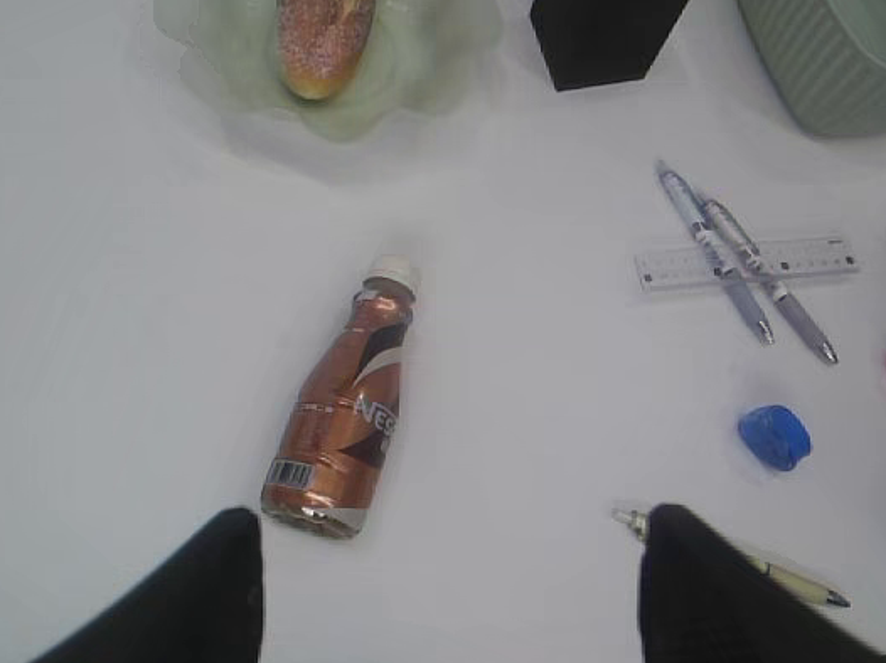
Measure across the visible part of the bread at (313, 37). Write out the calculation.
Physical size ≈ 5.9 cm
Edges: (277, 37), (368, 37)
Apparent size = 368 − 277 = 91 px
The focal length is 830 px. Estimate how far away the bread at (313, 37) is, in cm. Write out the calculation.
Distance from the camera = focal length × physical size ÷ apparent size = 830 × 5.9 ÷ 91 = 53.8 cm
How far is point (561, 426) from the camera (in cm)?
51.5
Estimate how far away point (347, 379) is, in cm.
45.0
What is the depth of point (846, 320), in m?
0.574
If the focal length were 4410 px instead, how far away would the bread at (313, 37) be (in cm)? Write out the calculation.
Distance from the camera = focal length × physical size ÷ apparent size = 4410 × 5.9 ÷ 91 = 285.9 cm
